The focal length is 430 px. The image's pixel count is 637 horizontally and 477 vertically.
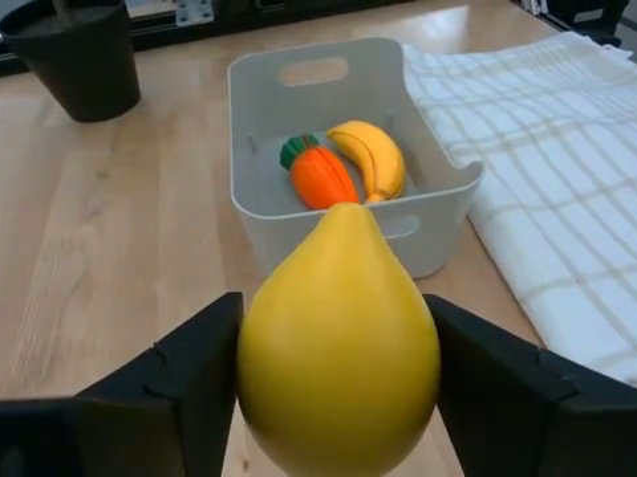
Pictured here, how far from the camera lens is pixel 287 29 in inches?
22.03

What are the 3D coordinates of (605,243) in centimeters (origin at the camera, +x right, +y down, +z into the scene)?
(17.3, 0.3, 26.5)

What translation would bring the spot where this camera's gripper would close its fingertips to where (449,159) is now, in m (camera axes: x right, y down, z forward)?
(0.076, -0.069, 0.161)

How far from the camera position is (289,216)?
0.213 m

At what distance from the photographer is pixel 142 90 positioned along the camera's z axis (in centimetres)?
48.0

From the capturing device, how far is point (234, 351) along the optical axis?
8.9 centimetres

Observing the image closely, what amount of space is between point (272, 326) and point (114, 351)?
21.9 cm

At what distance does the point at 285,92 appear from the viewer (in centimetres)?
36.4

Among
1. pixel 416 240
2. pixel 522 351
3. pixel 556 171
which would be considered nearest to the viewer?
pixel 522 351

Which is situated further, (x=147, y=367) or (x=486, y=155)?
(x=486, y=155)

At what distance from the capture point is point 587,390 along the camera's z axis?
0.063m

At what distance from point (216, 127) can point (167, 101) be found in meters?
0.087

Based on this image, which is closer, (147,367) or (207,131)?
(147,367)

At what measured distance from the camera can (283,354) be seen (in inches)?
3.06

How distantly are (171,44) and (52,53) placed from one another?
8.12 inches

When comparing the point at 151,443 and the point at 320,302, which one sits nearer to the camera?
the point at 151,443

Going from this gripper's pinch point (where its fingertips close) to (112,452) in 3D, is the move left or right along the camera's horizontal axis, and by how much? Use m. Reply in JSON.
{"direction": "left", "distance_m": 0.026}

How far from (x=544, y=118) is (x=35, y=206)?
0.430m

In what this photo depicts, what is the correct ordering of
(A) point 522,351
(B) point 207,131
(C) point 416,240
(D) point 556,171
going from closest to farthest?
(A) point 522,351, (C) point 416,240, (D) point 556,171, (B) point 207,131

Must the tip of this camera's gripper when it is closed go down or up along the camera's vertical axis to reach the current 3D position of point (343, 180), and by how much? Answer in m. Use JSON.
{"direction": "up", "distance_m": 0.060}

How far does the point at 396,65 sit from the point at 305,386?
0.323m

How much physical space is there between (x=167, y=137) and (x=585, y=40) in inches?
17.27

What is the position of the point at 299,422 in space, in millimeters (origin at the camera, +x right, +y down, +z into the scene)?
(-4, 33, 77)

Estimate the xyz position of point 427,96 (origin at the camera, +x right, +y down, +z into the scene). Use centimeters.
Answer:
(9.6, -12.6, 38.5)

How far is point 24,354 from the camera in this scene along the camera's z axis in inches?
10.24

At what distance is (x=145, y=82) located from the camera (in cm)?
49.2

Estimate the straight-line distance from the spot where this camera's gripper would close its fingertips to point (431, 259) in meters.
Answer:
0.166
